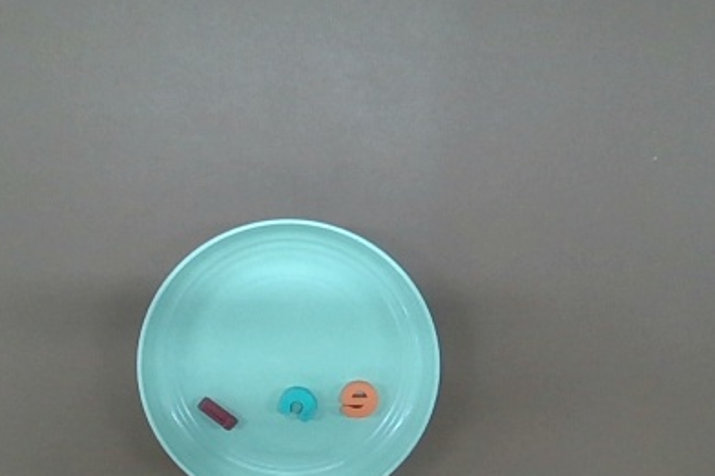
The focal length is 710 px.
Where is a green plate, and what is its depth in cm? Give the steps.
Location: (279, 307)
Endpoints: (183, 261), (392, 470)
Size in the image = √((392 - 183)² + (470 - 261)²) = 296 px
Physical size ≈ 19.5 cm
Distance = focal length × physical size / size in the image = 710 × 19.5 / 296 = 46.8 cm
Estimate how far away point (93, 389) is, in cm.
49.0
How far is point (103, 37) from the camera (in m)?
0.445
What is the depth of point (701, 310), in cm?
48.1
